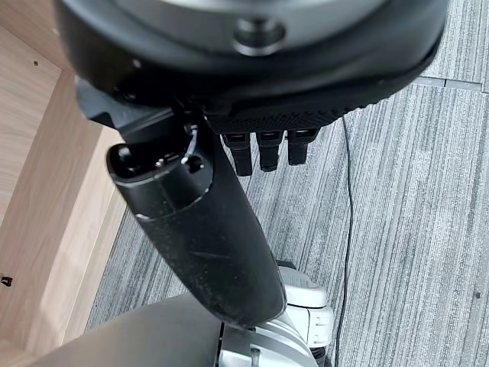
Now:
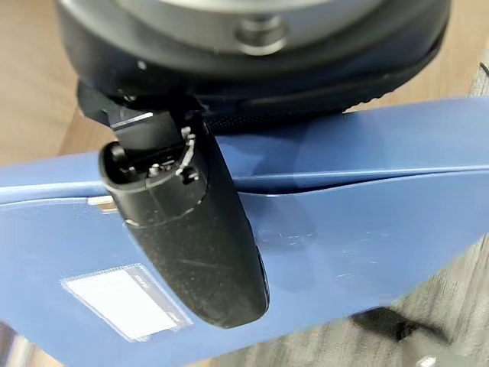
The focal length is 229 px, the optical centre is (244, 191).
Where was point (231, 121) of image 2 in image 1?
on the gripper
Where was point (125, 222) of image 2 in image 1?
on the gripper
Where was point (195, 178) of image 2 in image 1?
moved
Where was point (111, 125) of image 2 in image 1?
on the gripper
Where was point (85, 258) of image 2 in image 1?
out of view
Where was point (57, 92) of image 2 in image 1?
out of view
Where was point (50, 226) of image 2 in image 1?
out of view
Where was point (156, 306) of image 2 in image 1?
out of view
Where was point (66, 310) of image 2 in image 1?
out of view
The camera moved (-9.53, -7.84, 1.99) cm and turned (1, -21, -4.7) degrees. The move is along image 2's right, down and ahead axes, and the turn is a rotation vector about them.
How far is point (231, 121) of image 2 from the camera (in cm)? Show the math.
In image 1: it moves with the camera, so can't triangulate
Depth by eye ≈ 9.2 cm
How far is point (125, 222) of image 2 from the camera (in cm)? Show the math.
In image 1: it moves with the camera, so can't triangulate
Depth by eye ≈ 5.6 cm
